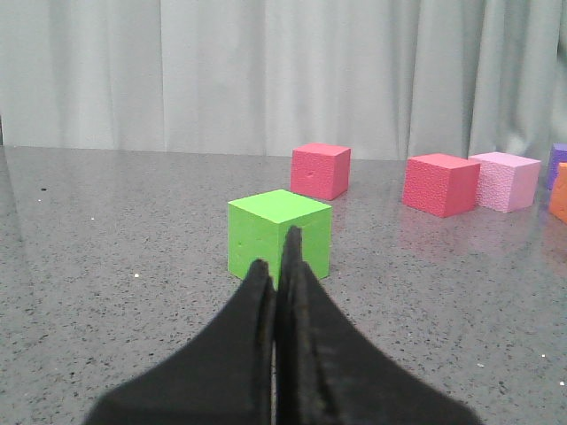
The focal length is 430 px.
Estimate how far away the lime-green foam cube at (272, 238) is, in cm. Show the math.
Real size ≈ 8.1 cm
Edges: (229, 238), (330, 238)
Size in pixels = 330 − 229 = 101 px
Distance from the camera = focal length × real size / size in pixels = 430 × 8.1 / 101 = 34.5 cm
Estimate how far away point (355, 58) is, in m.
0.741
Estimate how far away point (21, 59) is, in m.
0.754
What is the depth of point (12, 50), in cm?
74.9
